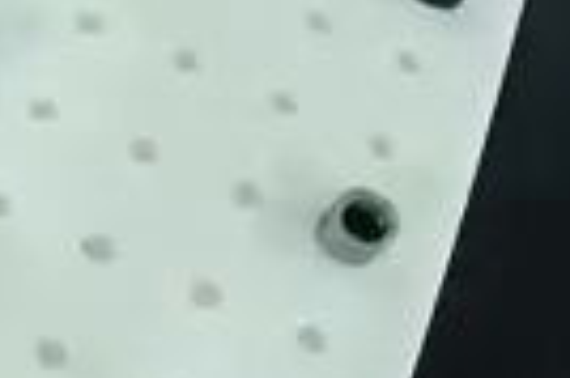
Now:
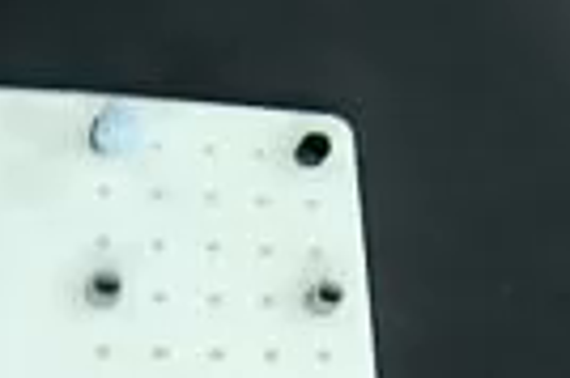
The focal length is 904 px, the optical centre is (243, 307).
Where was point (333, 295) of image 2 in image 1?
[376, 231]
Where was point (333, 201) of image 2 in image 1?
[450, 73]
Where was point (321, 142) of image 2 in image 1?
out of view
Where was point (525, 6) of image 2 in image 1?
out of view
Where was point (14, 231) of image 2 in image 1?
out of view
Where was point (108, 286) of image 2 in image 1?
out of view
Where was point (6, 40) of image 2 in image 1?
out of view
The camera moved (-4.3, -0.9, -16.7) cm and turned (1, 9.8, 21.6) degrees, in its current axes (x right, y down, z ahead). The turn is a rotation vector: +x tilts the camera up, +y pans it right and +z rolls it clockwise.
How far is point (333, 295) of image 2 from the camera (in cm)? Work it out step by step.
In image 1: (376, 231)
Lens distortion: small
Corrected for the turn = (376, 231) rotated by (-1, -9.8, -21.6) degrees = (190, 233)
Shift in x = 190 - 333 = -143 px
Pixels from centre = 190 - 243 = -53 px
Depth = (focal length · move right - pixels from centre · move ahead) / shift = (904 · (-4.3) - (-53) · (-16.7)) / (-143) = (-3887.2 - 885.1) / (-143) = -4772.3 / (-143) = 33.4 cm
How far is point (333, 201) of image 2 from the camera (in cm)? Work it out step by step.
In image 1: (450, 73)
Lens distortion: too large to triangulate
Estimated depth ≈ 34.6 cm
